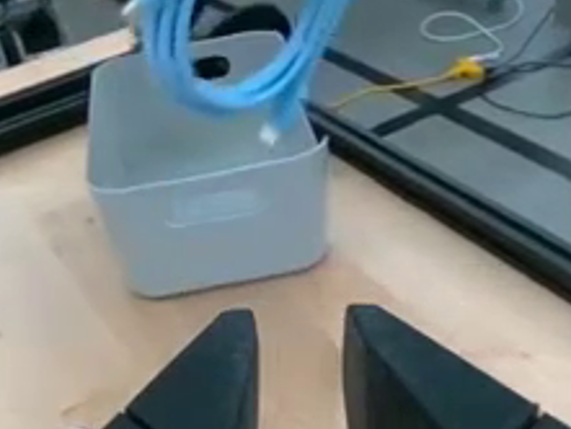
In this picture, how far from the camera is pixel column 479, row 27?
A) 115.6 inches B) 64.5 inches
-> A) 115.6 inches
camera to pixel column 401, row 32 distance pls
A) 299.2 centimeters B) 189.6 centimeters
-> A) 299.2 centimeters
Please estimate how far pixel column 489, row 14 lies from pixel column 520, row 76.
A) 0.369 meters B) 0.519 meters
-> B) 0.519 meters
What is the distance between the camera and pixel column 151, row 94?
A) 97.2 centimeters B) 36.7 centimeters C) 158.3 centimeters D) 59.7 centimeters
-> D) 59.7 centimeters
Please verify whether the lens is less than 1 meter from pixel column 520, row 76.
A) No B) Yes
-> A) No
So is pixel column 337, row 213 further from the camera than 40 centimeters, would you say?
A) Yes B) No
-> A) Yes
